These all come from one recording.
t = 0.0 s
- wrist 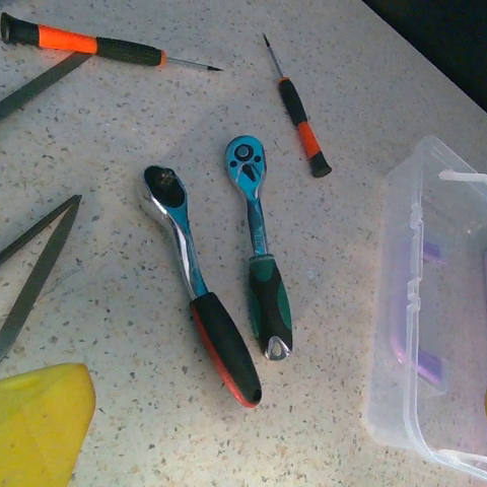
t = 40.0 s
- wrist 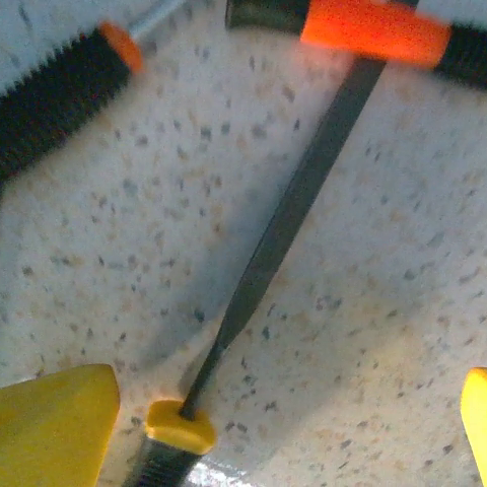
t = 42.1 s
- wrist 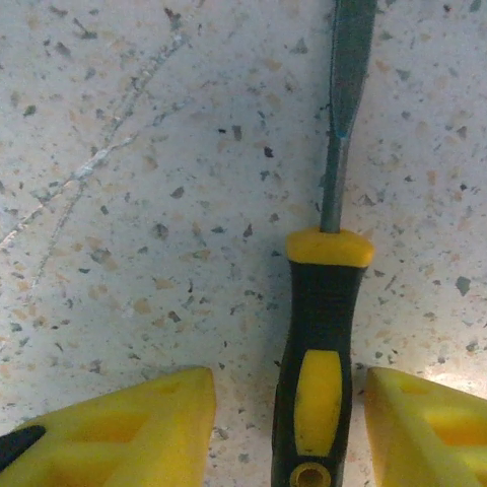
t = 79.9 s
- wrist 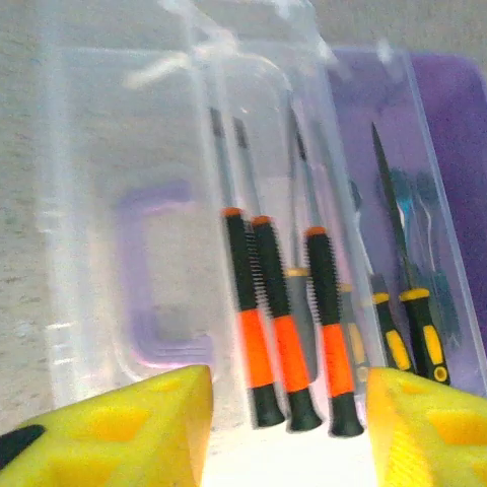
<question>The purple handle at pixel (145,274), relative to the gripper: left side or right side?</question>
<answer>left</answer>
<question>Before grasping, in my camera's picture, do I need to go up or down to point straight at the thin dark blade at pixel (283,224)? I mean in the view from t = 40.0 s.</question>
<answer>up</answer>
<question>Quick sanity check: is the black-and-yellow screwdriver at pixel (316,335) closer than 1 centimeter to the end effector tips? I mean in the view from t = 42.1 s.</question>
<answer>No.</answer>
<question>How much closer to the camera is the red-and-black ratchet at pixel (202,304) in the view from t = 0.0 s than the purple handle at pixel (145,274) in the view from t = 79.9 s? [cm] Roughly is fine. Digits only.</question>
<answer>5</answer>
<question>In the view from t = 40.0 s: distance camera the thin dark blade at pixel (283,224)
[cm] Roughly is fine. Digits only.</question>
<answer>10</answer>
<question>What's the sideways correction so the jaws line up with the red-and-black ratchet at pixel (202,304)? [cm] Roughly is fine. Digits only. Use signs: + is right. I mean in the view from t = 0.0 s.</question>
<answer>-5</answer>
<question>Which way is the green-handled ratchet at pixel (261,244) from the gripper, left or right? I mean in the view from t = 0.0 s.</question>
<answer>left</answer>
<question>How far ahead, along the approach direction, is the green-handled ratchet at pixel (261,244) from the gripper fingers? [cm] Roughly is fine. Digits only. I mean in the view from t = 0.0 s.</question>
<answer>16</answer>
